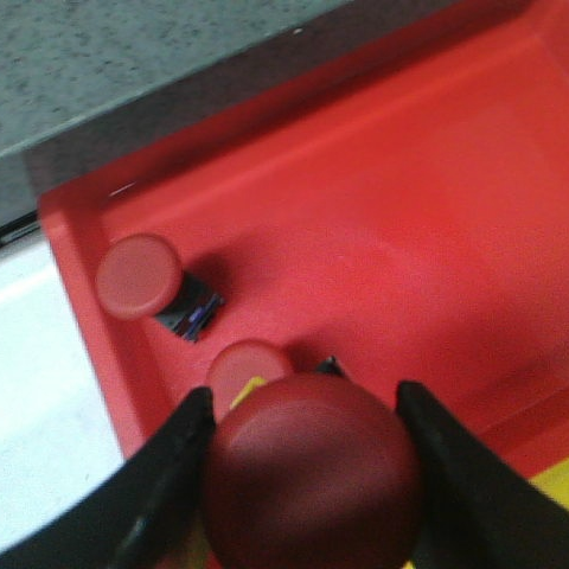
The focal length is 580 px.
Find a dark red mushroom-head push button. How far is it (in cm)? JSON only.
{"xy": [313, 485], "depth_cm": 8.7}
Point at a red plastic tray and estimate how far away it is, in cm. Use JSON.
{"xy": [455, 222], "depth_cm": 32.8}
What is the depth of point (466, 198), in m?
0.331
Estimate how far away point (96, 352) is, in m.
0.296
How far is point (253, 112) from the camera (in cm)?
31.9
